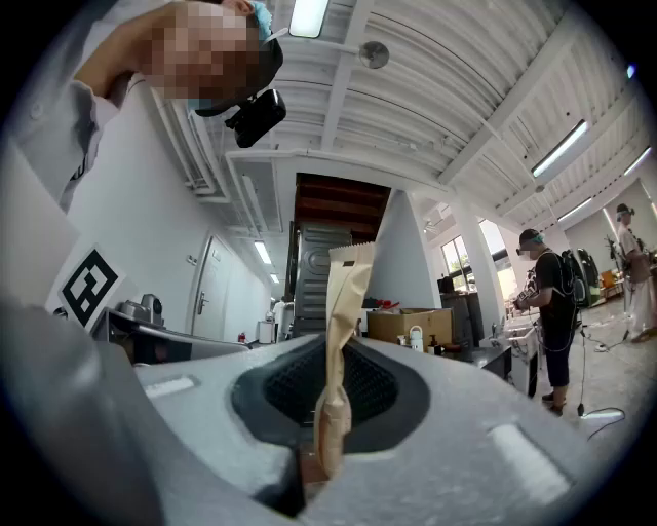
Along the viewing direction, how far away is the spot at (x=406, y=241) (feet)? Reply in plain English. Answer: 6.1 ft from the camera.
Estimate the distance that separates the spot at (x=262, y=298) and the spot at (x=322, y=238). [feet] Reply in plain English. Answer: Just about 14.1 ft.
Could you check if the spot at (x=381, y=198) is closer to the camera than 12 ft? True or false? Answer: True
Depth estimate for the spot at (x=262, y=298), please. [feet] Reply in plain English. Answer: Roughly 15.6 ft.
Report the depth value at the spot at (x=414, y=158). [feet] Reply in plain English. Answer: Approximately 5.4 ft.
